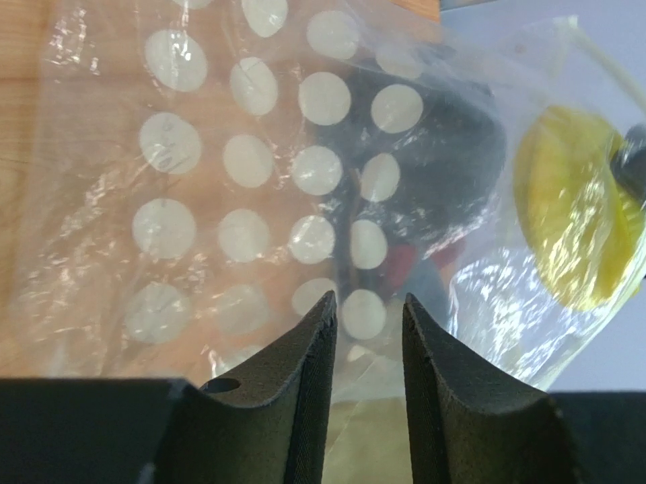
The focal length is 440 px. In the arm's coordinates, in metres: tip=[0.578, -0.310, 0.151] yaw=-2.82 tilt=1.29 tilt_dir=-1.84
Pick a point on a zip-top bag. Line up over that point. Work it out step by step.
Zip-top bag: at (188, 232)
Going straight down, the gripper lands at: (128, 289)
Gap right in the picture ≈ 0.034 m
Gap up in the picture ≈ 0.031 m
Picture right, in the arm's axes = (cos(yaw), sin(yaw)) = (cos(-2.82), sin(-2.82)) = (-0.949, -0.316)
Picture up, in the arm's axes = (-sin(yaw), cos(yaw)) = (0.316, -0.949)
Move = gap right * picture right + gap up * picture up = 0.034 * (-0.949, -0.316) + 0.031 * (0.316, -0.949) = (-0.022, -0.040) m
Target = tip + move = (0.578, -0.310) + (-0.022, -0.040) = (0.556, -0.350) m
Length of the move = sqrt((-0.022)^2 + (-0.040)^2) = 0.046 m
Lined up to begin with (within 0.02 m)? 0.046 >= 0.02, so no
